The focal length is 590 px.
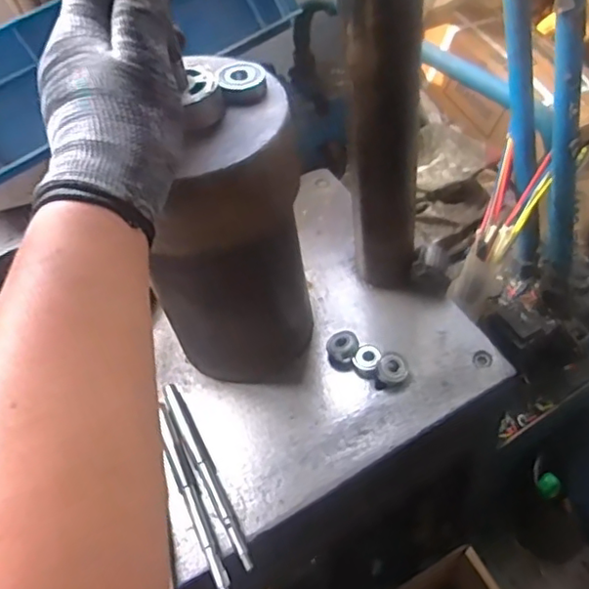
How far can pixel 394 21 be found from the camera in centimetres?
42.5

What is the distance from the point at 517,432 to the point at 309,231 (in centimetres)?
35.3

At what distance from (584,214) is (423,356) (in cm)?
71.9

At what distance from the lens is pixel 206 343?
0.544 metres

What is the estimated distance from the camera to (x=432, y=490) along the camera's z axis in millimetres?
717

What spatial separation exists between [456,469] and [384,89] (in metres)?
0.469

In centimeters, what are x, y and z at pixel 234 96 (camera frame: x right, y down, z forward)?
(-3.9, -14.0, 42.9)

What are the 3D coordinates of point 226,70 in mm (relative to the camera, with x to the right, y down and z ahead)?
(-45, -159, 434)

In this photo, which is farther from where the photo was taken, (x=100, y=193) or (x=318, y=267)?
(x=318, y=267)

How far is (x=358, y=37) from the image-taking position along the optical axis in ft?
1.407

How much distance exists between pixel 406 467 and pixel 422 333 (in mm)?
199

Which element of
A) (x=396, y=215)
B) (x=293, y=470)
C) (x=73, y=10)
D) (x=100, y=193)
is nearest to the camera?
(x=100, y=193)

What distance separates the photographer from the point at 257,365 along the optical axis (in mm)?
560

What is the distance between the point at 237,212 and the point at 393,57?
0.172 meters

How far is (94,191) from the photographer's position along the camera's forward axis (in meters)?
0.304

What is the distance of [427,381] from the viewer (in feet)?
1.798

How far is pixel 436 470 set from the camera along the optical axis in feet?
2.285

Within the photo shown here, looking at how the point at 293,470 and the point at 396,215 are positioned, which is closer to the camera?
the point at 293,470

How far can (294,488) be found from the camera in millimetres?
503

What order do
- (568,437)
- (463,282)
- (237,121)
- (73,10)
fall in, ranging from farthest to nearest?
(568,437)
(463,282)
(237,121)
(73,10)

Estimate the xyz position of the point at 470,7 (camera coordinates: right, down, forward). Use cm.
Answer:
(31.5, -51.4, 100.9)

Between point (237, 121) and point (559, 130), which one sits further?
point (559, 130)

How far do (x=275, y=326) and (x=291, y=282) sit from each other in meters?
0.043
